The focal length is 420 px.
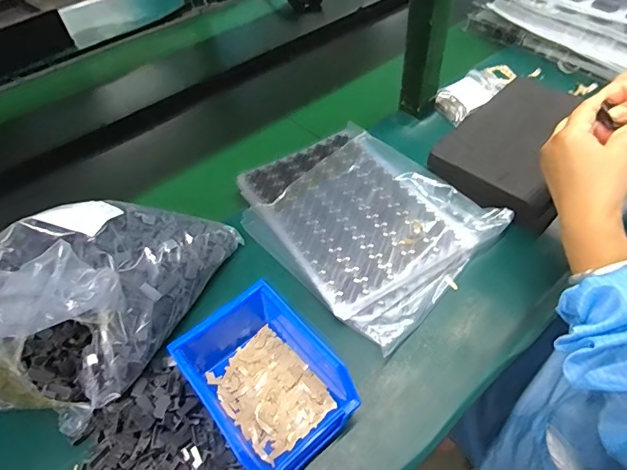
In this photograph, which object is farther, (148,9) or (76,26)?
(148,9)

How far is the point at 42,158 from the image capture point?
689mm

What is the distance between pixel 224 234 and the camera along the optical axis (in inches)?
19.52

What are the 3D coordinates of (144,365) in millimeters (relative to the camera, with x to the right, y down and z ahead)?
(-160, 124, 397)

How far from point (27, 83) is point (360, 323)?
0.890m

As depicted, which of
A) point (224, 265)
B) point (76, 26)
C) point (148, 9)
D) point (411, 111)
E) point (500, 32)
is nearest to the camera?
point (224, 265)

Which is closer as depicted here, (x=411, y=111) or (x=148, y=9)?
(x=411, y=111)

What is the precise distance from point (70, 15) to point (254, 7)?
47.0cm

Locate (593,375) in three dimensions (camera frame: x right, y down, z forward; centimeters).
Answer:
(23.5, 11.8, 35.6)

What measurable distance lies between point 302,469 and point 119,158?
22.86 inches

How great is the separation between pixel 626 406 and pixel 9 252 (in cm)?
54.1

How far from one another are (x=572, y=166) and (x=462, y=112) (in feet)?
0.972

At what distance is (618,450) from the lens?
338mm

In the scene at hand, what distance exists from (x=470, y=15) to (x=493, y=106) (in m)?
0.383

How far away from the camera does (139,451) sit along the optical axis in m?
0.370

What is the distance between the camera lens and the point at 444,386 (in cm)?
40.6

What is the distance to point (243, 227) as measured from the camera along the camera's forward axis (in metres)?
0.533

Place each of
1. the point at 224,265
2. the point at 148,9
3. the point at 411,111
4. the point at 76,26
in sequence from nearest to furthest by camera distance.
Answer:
the point at 224,265, the point at 411,111, the point at 76,26, the point at 148,9

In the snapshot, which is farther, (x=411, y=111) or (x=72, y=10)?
(x=72, y=10)

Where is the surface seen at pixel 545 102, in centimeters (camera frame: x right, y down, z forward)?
(33.7, -19.3, 61.9)

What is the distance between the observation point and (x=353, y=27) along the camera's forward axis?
91.7 centimetres

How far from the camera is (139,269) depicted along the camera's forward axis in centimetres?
40.7

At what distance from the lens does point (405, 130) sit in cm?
66.4
